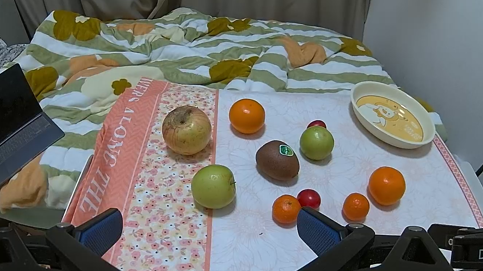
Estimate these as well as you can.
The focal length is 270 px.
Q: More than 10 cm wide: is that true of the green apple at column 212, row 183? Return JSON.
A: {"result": false}
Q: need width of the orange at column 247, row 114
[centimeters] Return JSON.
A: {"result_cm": 5.7}
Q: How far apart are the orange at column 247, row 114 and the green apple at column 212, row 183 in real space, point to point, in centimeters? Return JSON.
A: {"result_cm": 14.7}
